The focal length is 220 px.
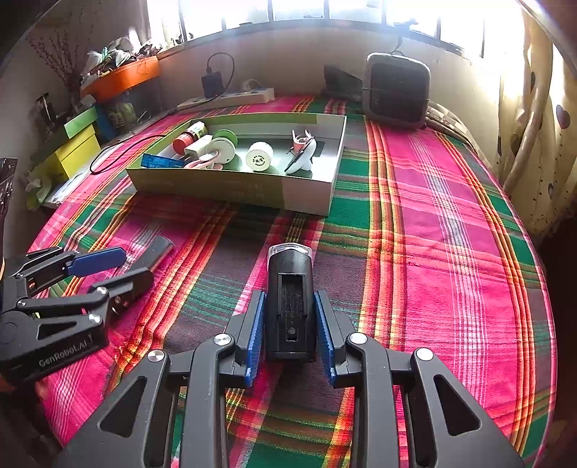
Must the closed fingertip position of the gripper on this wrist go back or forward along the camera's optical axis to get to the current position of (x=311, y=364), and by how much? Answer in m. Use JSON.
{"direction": "back", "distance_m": 0.021}

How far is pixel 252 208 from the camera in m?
0.19

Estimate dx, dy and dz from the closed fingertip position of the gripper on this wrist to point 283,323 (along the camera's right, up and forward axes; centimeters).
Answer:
(-0.3, -0.4, -2.5)

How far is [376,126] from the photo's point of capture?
0.32m

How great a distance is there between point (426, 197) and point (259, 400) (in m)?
0.23

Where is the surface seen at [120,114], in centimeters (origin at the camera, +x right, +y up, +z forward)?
(-50.3, 38.5, 44.5)

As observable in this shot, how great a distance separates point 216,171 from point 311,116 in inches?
6.10

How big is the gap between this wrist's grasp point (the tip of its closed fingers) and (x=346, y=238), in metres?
0.07

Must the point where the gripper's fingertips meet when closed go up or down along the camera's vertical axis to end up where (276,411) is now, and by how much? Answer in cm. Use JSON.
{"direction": "down", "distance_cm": 5.3}

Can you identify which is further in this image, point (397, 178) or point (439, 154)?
point (439, 154)

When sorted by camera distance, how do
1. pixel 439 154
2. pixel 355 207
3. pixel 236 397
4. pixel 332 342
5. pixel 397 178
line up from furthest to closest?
pixel 439 154, pixel 397 178, pixel 355 207, pixel 236 397, pixel 332 342

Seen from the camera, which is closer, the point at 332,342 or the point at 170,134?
the point at 332,342

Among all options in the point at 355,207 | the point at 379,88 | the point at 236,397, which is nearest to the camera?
the point at 236,397

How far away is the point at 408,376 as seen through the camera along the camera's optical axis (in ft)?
0.20

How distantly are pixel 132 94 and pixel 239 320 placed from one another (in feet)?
2.37

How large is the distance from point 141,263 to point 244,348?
128 mm

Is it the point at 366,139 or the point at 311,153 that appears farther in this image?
the point at 366,139

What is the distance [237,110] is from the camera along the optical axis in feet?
1.36

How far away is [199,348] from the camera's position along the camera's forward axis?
0.236 feet

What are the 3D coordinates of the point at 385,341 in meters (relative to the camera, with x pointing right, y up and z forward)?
(0.058, -0.059, 0.112)

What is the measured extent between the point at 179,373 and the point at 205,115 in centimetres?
52.2

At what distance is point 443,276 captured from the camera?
13.4 centimetres

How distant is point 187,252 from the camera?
0.17 metres

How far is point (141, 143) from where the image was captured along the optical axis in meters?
0.37

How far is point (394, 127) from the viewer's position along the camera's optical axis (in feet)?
1.05

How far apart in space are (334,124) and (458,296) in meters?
0.24

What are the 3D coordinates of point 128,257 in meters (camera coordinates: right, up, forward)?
(-0.145, -0.015, 0.166)
